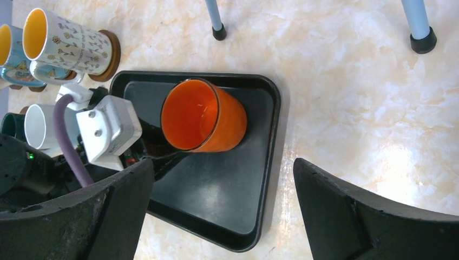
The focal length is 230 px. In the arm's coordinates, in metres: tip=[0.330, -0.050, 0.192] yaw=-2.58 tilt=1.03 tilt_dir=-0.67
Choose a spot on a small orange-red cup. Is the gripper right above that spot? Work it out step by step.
Small orange-red cup: pixel (203, 114)
Spot straight below the gripper: (291, 156)
Offset right in the image ~ -0.123 m
Offset up in the image ~ 0.061 m
Image right, in the arm's axes = (cos(yaw), sin(yaw)) = (cos(-2.58), sin(-2.58)) = (-0.846, -0.533)
Image up, in the arm's axes = (-sin(yaw), cos(yaw)) = (0.533, -0.846)
Move = offset right * image right + offset up * image up = -0.123 * (-0.846, -0.533) + 0.061 * (0.533, -0.846) = (0.137, 0.014) m
New position = tip + move = (0.330, -0.050) + (0.137, 0.014) = (0.467, -0.036) m
Length of the move = sqrt(0.137**2 + 0.014**2) = 0.138 m
Lined up (within 0.02 m)? 0.138 >= 0.02, so no
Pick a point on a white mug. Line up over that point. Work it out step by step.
White mug: pixel (63, 44)
Spot straight below the gripper: (291, 156)
Offset right in the image ~ -0.354 m
Offset up in the image ~ 0.183 m
Image right, in the arm's axes = (cos(yaw), sin(yaw)) = (cos(-2.58), sin(-2.58)) = (-0.846, -0.533)
Image up, in the arm's axes = (-sin(yaw), cos(yaw)) = (0.533, -0.846)
Move = offset right * image right + offset up * image up = -0.354 * (-0.846, -0.533) + 0.183 * (0.533, -0.846) = (0.397, 0.034) m
New position = tip + move = (0.330, -0.050) + (0.397, 0.034) = (0.727, -0.016) m
Length of the move = sqrt(0.397**2 + 0.034**2) = 0.398 m
Lined up already (within 0.02 m)? 0.398 >= 0.02, so no
